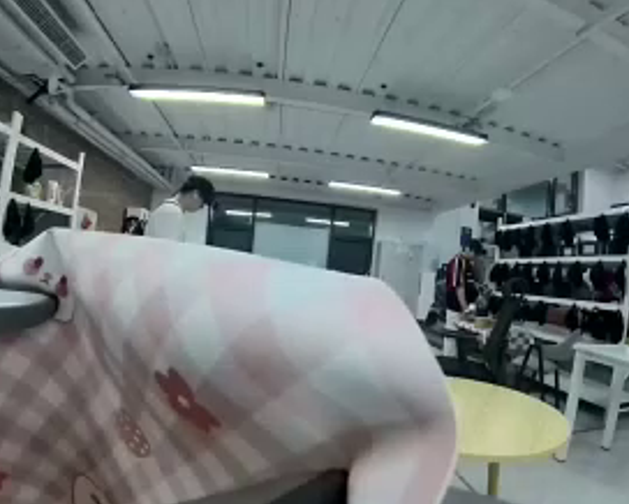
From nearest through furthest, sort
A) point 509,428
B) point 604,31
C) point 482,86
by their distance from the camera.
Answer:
point 509,428 < point 604,31 < point 482,86

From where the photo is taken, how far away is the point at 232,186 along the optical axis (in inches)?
220.29

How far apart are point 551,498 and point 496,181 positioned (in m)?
4.588

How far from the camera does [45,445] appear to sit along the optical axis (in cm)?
18.3

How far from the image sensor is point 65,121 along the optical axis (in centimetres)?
341.7

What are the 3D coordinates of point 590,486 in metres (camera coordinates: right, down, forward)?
(1.517, 1.264, 1.296)

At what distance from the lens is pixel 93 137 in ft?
12.742

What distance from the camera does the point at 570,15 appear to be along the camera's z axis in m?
1.505

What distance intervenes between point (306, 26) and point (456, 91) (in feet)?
4.838

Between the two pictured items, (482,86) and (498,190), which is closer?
(482,86)

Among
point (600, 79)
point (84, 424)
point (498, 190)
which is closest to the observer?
point (84, 424)

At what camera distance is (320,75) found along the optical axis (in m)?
3.082

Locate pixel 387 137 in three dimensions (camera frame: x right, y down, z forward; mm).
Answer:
(891, -1453, 4268)

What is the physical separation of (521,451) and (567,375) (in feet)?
10.011

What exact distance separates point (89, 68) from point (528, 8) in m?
3.664

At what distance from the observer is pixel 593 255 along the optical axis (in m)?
2.541

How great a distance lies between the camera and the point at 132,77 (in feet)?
10.046

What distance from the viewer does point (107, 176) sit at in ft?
15.540

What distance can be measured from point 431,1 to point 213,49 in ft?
5.831

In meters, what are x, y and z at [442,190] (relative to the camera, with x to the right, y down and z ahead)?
(1.987, -0.996, 5.235)

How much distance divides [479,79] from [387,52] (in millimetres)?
843

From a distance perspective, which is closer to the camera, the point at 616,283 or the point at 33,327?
the point at 33,327

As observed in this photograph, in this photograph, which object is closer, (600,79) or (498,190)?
(600,79)
